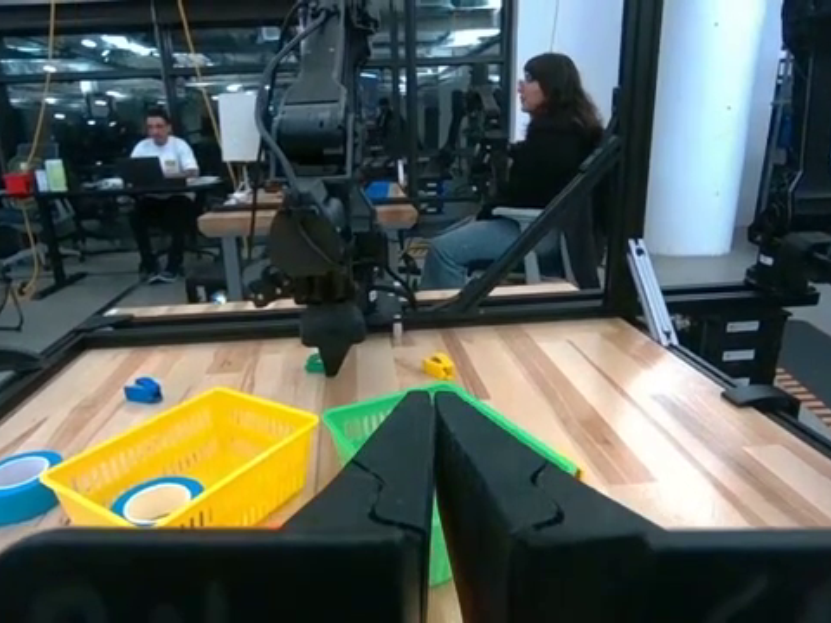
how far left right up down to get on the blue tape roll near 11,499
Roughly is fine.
0.27 m left, 0.20 m down.
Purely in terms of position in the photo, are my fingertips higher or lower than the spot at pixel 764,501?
Higher.
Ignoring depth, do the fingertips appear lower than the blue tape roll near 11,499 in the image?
No.
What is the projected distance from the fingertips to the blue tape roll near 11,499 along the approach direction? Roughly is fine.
0.23 m.
